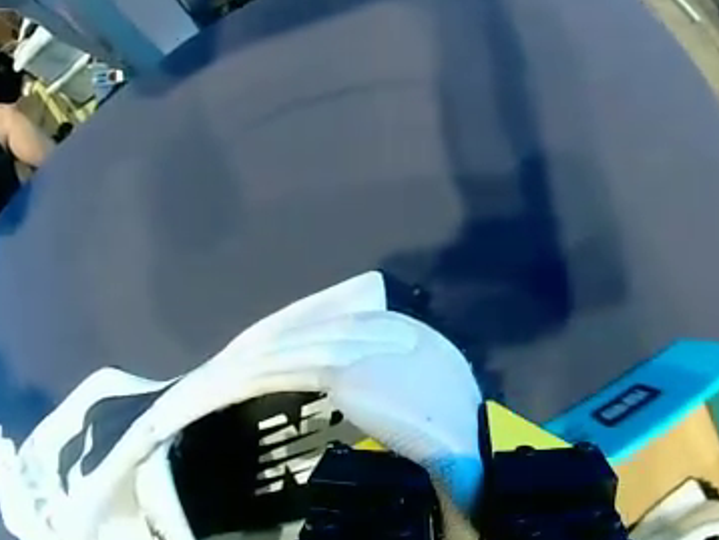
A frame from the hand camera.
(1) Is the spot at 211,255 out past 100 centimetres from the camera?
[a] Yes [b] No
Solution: [b] No
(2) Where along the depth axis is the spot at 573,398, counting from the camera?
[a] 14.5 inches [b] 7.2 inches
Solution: [a] 14.5 inches
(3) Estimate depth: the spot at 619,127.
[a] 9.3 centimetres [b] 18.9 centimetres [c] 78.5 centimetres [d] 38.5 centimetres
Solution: [d] 38.5 centimetres
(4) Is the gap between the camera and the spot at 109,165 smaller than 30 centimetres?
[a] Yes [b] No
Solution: [b] No
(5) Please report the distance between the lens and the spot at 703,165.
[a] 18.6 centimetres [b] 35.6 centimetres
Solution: [b] 35.6 centimetres
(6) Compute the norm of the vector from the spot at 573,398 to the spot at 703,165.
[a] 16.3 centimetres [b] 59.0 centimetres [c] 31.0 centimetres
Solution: [c] 31.0 centimetres
